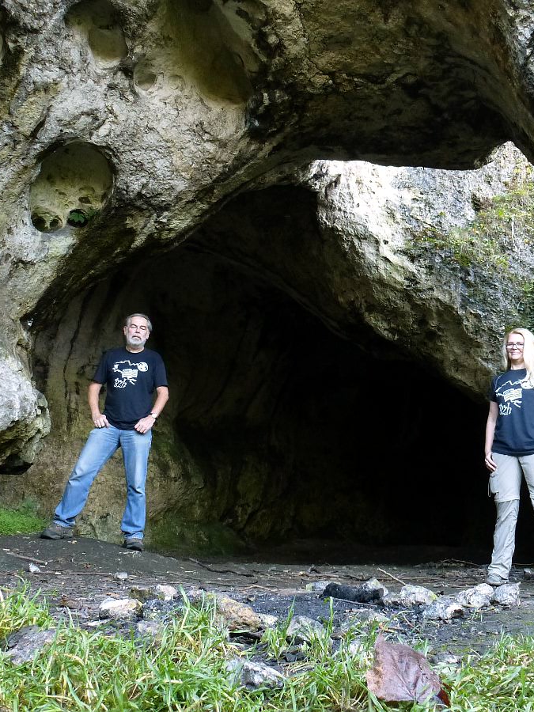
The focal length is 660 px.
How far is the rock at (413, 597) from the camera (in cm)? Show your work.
Endpoints: (384, 596), (437, 596)
Physical size ≈ 28.9 cm
Size in the image = 437 − 384 = 53 px
Distance = focal length × physical size ÷ size in the image = 660 × 28.9 ÷ 53 = 359.9 cm
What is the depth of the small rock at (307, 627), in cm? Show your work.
Endpoints: (286, 629), (323, 629)
Physical size ≈ 15.2 cm
Size in the image = 323 − 286 = 37 px
Distance = focal length × physical size ÷ size in the image = 660 × 15.2 ÷ 37 = 271.1 cm
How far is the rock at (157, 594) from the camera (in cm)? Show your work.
Endpoints: (129, 594), (178, 592)
Physical size ≈ 28.1 cm
Size in the image = √((178 − 129)² + (594 − 592)²) = 49 px
Distance = focal length × physical size ÷ size in the image = 660 × 28.1 ÷ 49 = 378.5 cm
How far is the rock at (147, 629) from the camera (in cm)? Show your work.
Endpoints: (134, 630), (163, 630)
Physical size ≈ 11.7 cm
Size in the image = 163 − 134 = 29 px
Distance = focal length × physical size ÷ size in the image = 660 × 11.7 ÷ 29 = 266.3 cm
